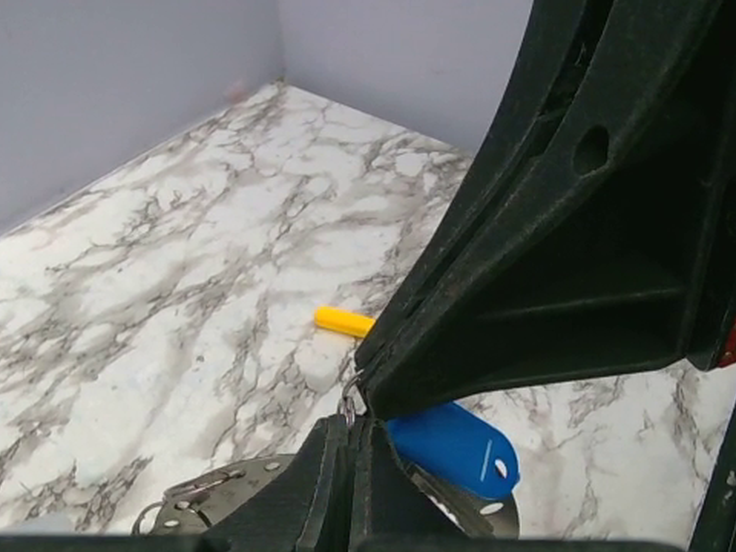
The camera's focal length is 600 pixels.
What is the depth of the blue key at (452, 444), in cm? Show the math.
Physical span ≈ 3.4 cm
Edges: (407, 416), (516, 484)
Span in pixels = √((516 − 407)² + (484 − 416)²) = 128 px
Depth = focal length × physical span ÷ span in pixels = 600 × 3.4 ÷ 128 = 15.9 cm
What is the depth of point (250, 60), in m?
0.836
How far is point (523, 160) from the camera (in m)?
0.129
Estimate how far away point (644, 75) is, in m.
0.101
